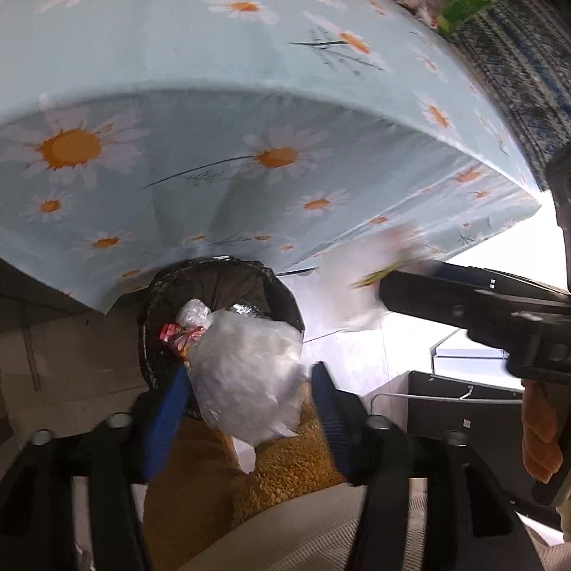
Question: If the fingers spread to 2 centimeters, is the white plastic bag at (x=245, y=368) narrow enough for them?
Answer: no

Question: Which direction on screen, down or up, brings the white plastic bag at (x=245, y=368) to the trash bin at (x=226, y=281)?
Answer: up

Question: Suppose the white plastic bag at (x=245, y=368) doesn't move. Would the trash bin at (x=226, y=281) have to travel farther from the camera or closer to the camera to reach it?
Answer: closer

